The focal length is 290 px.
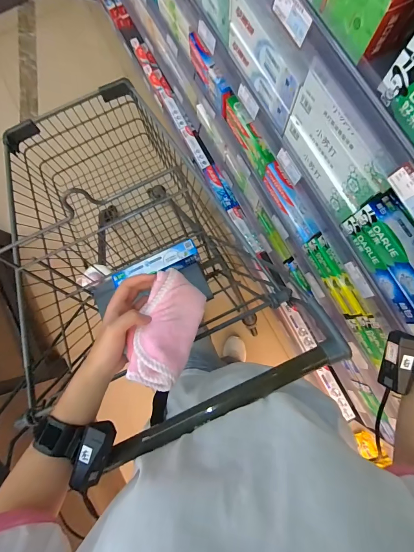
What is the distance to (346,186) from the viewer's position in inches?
18.65

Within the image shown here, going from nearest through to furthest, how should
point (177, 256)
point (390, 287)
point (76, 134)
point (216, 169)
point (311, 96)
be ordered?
point (311, 96)
point (390, 287)
point (177, 256)
point (76, 134)
point (216, 169)

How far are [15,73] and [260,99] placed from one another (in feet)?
6.370

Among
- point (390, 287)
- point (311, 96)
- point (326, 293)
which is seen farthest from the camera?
point (326, 293)

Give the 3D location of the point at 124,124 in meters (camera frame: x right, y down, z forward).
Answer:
(-0.259, -0.474, 0.902)

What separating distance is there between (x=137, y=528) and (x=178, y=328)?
20.4 centimetres

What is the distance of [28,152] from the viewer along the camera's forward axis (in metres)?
0.833

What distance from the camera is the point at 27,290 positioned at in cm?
61.3

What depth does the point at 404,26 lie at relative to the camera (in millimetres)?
308

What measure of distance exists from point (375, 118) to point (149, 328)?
37.7 centimetres

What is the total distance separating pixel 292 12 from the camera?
0.377 metres

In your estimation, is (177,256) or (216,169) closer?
(177,256)

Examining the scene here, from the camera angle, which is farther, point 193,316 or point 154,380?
point 193,316

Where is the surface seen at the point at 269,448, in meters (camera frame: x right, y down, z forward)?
(0.060, 0.166, 0.278)

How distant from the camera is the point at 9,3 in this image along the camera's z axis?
5.583 feet

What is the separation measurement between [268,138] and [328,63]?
0.804 feet

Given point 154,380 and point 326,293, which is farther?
point 326,293

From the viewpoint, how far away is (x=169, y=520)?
21.0 cm

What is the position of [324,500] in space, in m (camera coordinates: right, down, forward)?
(0.087, 0.166, 0.213)

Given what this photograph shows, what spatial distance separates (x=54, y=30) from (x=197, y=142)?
1.299m

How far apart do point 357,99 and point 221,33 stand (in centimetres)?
40.1

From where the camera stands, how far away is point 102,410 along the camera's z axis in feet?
3.574

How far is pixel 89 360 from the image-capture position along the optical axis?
14.23 inches
